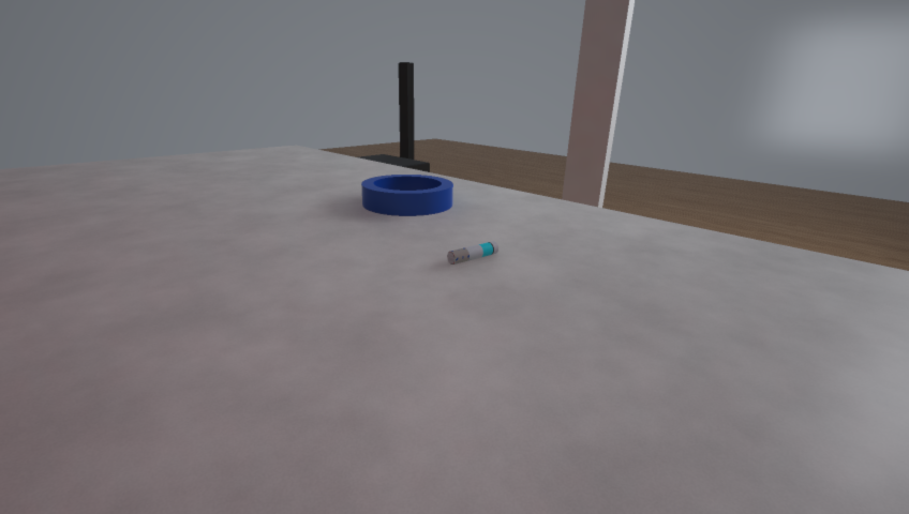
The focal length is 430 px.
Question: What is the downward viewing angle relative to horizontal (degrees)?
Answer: 22

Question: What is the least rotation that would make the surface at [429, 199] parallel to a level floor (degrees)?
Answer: 90

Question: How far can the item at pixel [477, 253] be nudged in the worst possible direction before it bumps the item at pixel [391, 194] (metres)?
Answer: 0.118

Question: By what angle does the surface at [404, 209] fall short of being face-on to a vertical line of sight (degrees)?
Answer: 90

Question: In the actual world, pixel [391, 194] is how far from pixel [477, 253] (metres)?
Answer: 0.146

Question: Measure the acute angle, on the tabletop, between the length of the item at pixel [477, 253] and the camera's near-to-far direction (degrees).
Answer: 53

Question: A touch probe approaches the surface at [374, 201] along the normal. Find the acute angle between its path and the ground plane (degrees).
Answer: 0

